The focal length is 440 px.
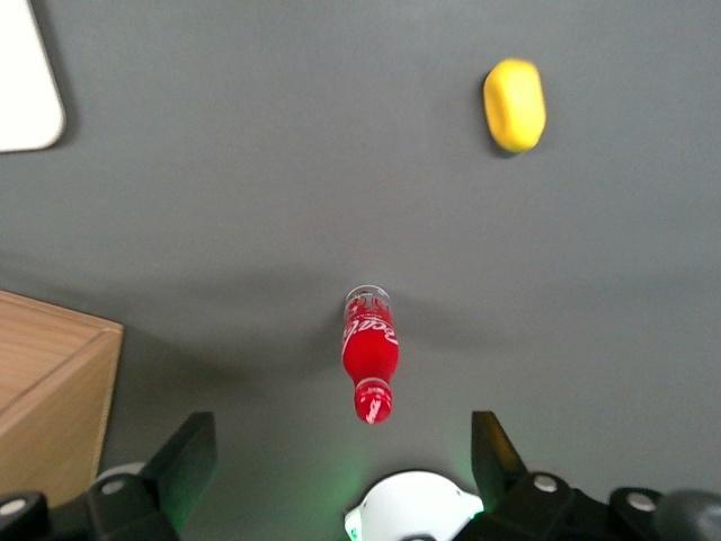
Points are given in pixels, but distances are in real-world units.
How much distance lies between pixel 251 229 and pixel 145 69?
17.5 centimetres

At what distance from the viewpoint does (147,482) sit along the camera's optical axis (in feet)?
0.34

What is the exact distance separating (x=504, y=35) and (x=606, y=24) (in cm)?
9.9

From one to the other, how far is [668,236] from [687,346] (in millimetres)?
151

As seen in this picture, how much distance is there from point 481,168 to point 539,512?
15.72 inches

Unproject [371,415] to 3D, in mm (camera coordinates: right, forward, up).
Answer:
(4, 310, -103)

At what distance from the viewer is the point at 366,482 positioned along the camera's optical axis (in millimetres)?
566

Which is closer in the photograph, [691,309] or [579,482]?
[691,309]

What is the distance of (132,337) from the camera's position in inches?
19.02

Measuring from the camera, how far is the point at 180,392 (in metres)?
0.51

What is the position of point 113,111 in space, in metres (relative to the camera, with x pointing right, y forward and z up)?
(-0.240, 0.408, 0.152)

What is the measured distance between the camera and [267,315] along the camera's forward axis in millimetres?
483

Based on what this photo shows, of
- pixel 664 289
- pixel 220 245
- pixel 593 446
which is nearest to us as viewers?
pixel 220 245

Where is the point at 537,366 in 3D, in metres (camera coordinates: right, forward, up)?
(0.209, 0.524, -0.116)

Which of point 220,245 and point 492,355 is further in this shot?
point 492,355

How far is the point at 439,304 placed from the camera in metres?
0.49

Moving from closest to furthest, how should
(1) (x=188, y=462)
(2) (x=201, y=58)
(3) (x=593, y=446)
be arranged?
1. (1) (x=188, y=462)
2. (2) (x=201, y=58)
3. (3) (x=593, y=446)

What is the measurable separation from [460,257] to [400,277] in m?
0.07

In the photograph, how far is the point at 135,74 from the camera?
0.40 m

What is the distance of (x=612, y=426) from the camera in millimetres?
559

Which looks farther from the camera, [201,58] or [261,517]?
[261,517]

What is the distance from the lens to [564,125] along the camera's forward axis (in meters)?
0.43

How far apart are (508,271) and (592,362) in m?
0.17
